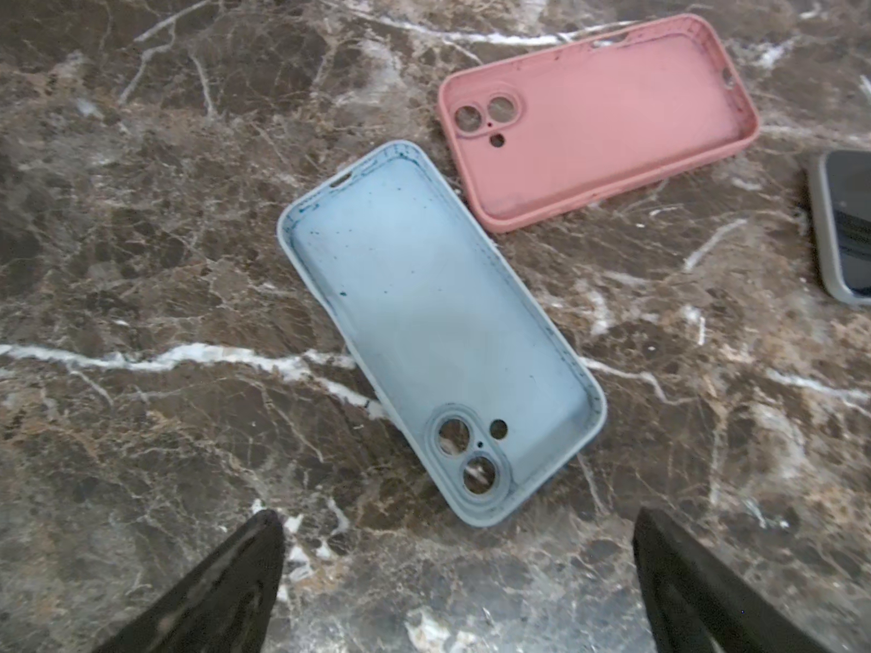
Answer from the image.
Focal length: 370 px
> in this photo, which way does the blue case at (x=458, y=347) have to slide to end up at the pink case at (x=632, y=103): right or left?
right
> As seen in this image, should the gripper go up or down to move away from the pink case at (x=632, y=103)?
down
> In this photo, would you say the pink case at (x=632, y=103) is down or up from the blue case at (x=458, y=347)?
up
